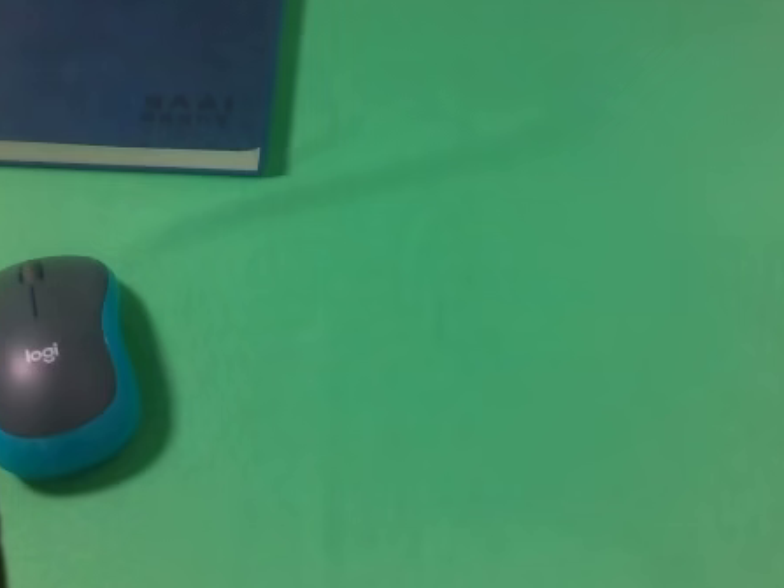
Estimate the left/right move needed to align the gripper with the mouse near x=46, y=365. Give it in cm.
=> 10.9 cm left
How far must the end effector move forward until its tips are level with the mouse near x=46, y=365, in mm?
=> about 230 mm
